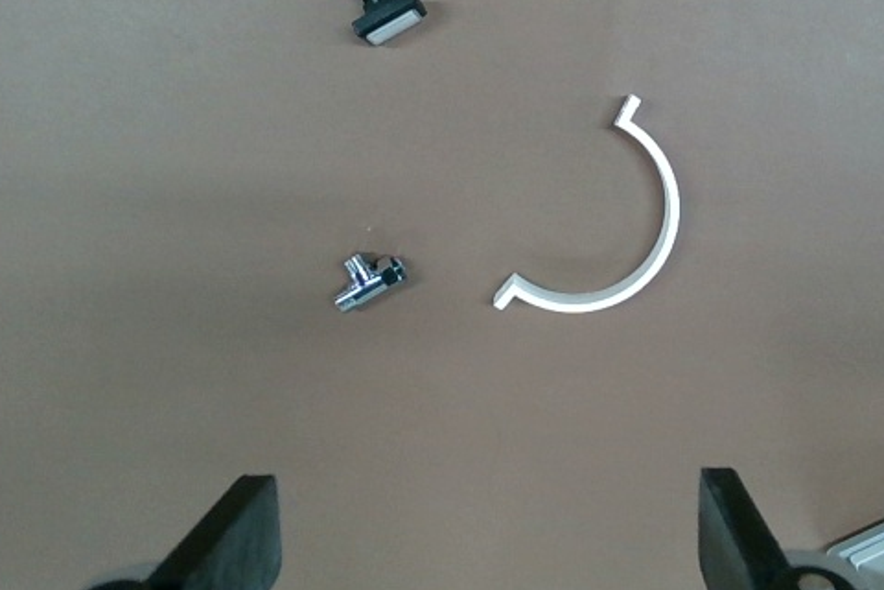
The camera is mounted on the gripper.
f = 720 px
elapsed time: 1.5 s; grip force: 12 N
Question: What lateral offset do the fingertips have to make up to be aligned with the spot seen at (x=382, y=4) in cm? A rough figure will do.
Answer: left: 10

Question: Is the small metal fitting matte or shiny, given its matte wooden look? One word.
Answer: Shiny

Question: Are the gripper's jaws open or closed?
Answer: Open, spread wide apart

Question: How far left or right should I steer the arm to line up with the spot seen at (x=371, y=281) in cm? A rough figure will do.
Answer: left: 12

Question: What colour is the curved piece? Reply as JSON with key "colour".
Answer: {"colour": "white"}

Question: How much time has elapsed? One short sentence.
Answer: The elapsed time is 1.5 s.

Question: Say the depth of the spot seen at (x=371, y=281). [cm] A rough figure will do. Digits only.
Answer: 55

